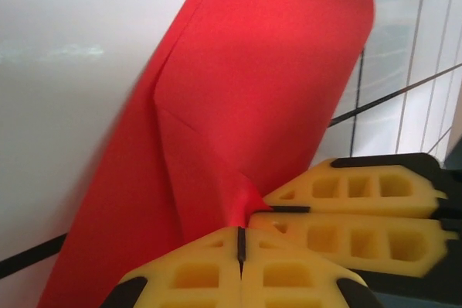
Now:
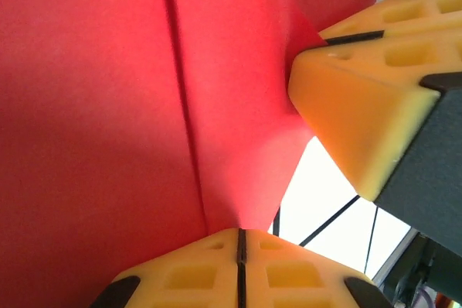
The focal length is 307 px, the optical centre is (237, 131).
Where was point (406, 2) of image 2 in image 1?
[330, 173]
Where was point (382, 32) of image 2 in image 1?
[309, 208]
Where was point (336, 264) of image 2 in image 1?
on the gripper
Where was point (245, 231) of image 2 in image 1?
on the gripper
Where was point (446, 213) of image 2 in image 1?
out of view
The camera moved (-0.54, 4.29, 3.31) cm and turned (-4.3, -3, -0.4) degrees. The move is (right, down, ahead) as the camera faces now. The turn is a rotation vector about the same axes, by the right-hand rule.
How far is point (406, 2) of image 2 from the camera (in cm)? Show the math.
In image 1: (330, 173)
Lens distortion: small
With the camera's turn undone = (330, 173) rotated by (4.3, 3, 0.4) degrees = (347, 151)
Disparity in y = 151 - 2 = 149 px
Pixels from centre = 151 - 131 = 20 px
Depth = (focal length × move down - pixels from centre × move ahead) / disparity = (307 × 4.29 - 20 × 3.31) / 149 = (1317.03 - 66.2) / 149 = 1250.83 / 149 = 8.4 cm
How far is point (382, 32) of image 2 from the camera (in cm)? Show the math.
In image 1: (309, 208)
Lens distortion: small
With the camera's turn undone = (309, 208) rotated by (4.3, 3, 0.4) degrees = (324, 185)
Disparity in y = 185 - 32 = 153 px
Pixels from centre = 185 - 131 = 54 px
Depth = (focal length × move down - pixels from centre × move ahead) / disparity = (307 × 4.29 - 54 × 3.31) / 153 = (1317.03 - 178.74) / 153 = 1138.29 / 153 = 7.4 cm
